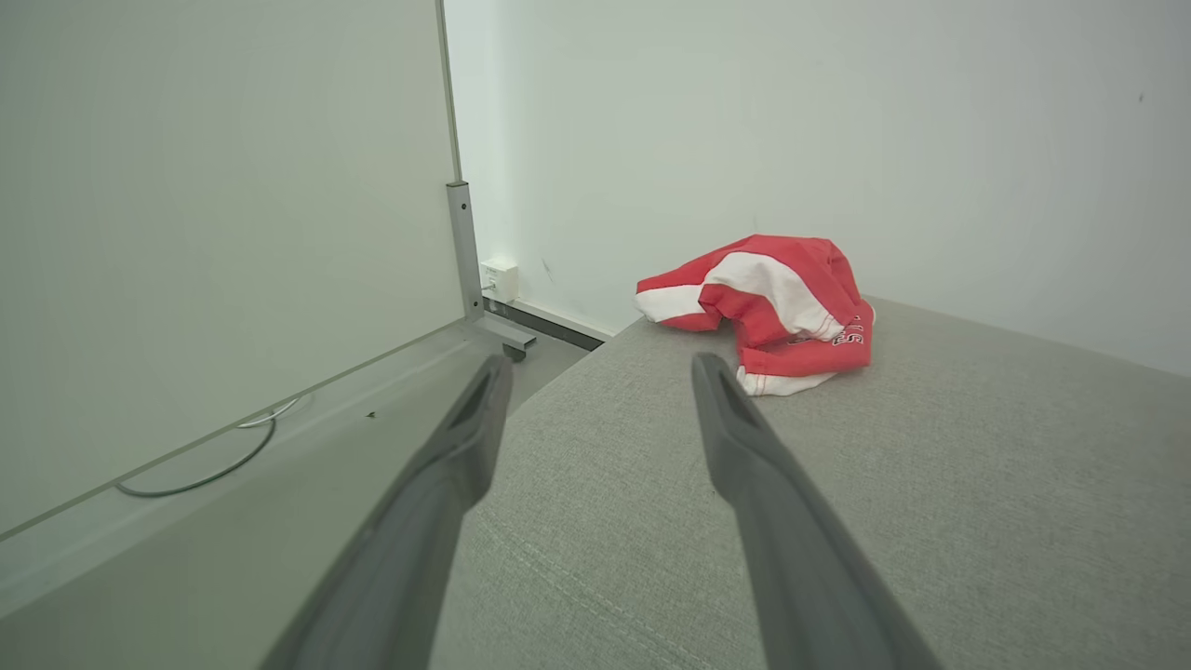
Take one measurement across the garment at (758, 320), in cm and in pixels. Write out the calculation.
Real span ≈ 14.0 cm
Edge pixels: (728, 245), (789, 394)
Span in the image = √((789 - 728)² + (394 - 245)²) = 161 px
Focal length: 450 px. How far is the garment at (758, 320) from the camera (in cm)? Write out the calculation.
Distance = focal length × real span / span in the image = 450 × 14.0 / 161 = 39.1 cm
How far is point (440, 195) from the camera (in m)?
0.890
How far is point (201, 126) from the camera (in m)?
0.578
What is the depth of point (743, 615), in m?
0.225
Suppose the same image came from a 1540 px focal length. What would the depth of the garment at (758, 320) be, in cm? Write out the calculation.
Distance = focal length × real span / span in the image = 1540 × 14.0 / 161 = 133.9 cm
